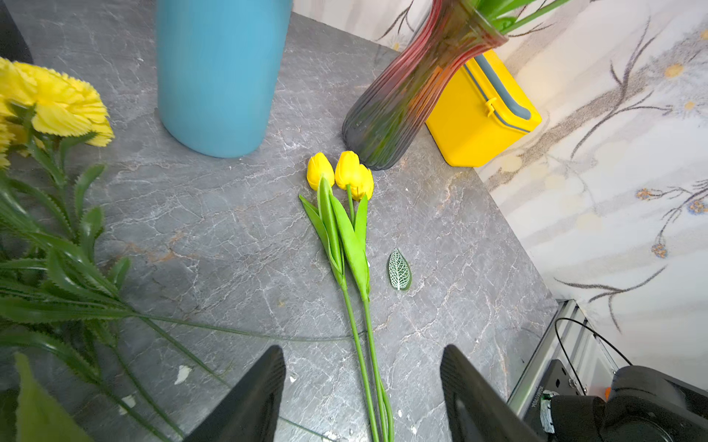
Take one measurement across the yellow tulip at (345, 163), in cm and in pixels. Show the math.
Actual size ≈ 3.9 cm
Edge pixels: (344, 151), (349, 184)
Size in the image = √((349 - 344)² + (184 - 151)²) = 33 px
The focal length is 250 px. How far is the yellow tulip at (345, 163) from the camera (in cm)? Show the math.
Distance = focal length × actual size / size in the image = 250 × 3.9 / 33 = 29.5 cm
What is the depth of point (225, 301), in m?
0.206
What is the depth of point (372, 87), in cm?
32.0
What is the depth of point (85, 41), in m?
0.239
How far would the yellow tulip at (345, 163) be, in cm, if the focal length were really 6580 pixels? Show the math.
Distance = focal length × actual size / size in the image = 6580 × 3.9 / 33 = 777.6 cm
